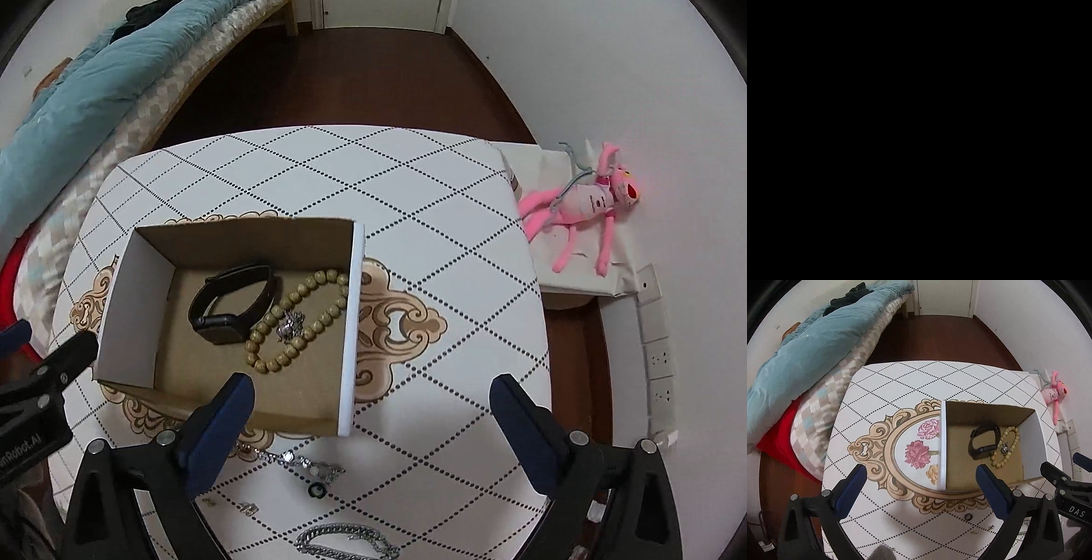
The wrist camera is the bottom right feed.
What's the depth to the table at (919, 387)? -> ~0.283 metres.
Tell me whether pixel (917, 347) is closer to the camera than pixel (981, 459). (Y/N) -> N.
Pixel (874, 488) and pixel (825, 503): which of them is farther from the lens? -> Pixel (874, 488).
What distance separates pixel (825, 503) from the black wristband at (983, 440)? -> ~0.242 metres.
